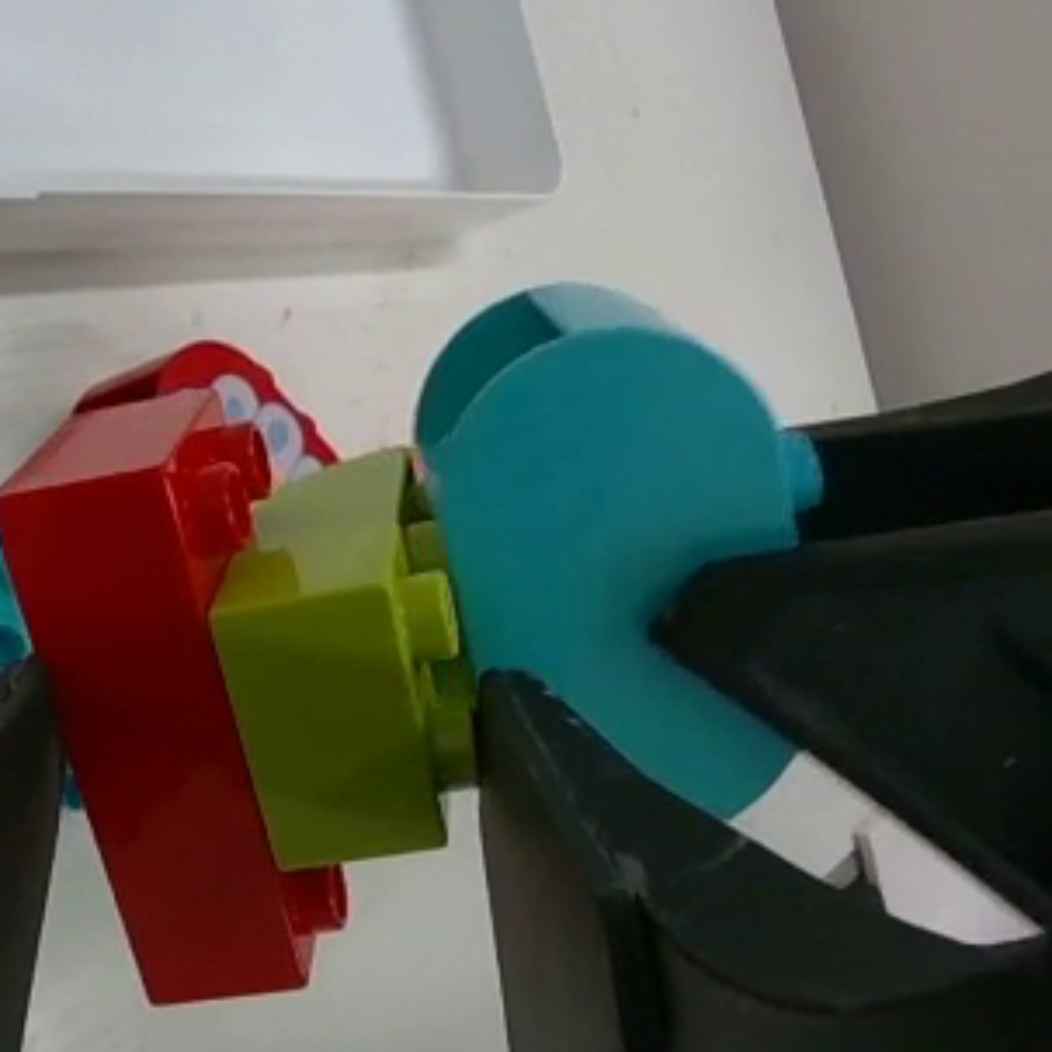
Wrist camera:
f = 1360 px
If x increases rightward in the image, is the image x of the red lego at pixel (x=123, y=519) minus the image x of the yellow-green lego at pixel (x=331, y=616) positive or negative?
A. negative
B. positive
A
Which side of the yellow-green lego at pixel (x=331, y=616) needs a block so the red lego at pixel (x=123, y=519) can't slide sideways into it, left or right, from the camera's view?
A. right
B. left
B
